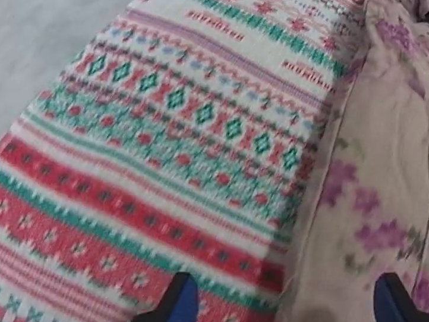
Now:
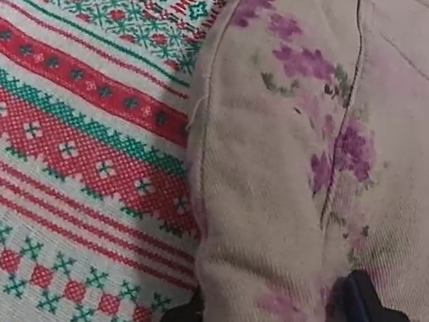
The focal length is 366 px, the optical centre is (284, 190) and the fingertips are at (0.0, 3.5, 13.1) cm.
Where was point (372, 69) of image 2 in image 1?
out of view
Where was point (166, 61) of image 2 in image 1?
[269, 221]
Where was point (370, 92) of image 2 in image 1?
out of view
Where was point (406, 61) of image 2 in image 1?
out of view
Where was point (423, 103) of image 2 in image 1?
out of view
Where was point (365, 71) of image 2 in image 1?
out of view
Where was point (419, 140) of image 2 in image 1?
out of view
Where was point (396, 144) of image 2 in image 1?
out of view
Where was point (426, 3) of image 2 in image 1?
out of view
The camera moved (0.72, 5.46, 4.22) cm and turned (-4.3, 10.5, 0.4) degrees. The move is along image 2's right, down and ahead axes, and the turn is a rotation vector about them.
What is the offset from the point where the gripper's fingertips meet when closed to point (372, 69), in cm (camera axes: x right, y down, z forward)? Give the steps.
Same point in image 1: out of view, so can't triangulate
Depth ≈ 14.5 cm
Right of the camera ≈ 3.7 cm
Down from the camera ≈ -5.0 cm
Offset = (right, down, depth) − fingertips = (3.7, -5.0, 14.5) − (0.0, 3.5, 13.1) = (3.7, -8.5, 1.4) cm
Is that point where the fingertips would close? no
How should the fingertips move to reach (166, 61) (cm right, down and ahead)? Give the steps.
Same point in image 1: (269, 221)
Lens distortion: too large to triangulate
Depth ≈ 13.7 cm
Right of the camera ≈ -4.8 cm
Down from the camera ≈ -5.2 cm
Offset = (right, down, depth) − fingertips = (-4.8, -5.2, 13.7) − (0.0, 3.5, 13.1) = (-4.8, -8.7, 0.6) cm
Is that point where the fingertips would close? no
